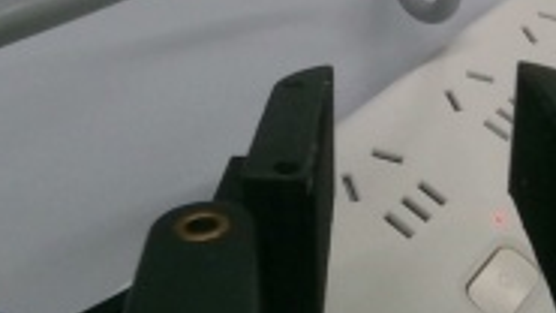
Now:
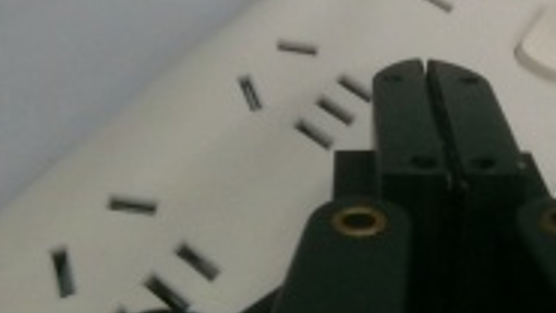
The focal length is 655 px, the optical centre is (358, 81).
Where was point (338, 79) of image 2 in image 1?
[418, 185]
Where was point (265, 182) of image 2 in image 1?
[360, 259]
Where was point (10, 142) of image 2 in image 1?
[140, 206]
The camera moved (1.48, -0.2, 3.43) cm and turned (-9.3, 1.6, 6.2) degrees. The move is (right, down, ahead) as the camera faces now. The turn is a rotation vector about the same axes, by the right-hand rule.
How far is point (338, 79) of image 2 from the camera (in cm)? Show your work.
Same point in image 1: (418, 185)
Lens distortion: small
Without the rotation = (418, 185) rotated by (9.3, -1.6, -6.2) degrees = (404, 72)
Shift in x = 404 - 338 = 66 px
Pixels from centre = 404 - 358 = 46 px
Depth = (focal length × move right - pixels from centre × move ahead) / shift = (655 × 1.48 - 46 × 3.43) / 66 = (969.4 - 157.78) / 66 = 811.62 / 66 = 12.3 cm
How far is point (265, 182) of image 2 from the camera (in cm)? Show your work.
Same point in image 1: (360, 259)
Lens distortion: small
Without the rotation = (360, 259) rotated by (9.3, -1.6, -6.2) degrees = (355, 149)
Shift in x = 355 - 265 = 90 px
Pixels from centre = 355 - 358 = -3 px
Depth = (focal length × move right - pixels from centre × move ahead) / shift = (655 × 1.48 - (-3) × 3.43) / 90 = (969.4 - (-10.29)) / 90 = 979.69 / 90 = 10.9 cm
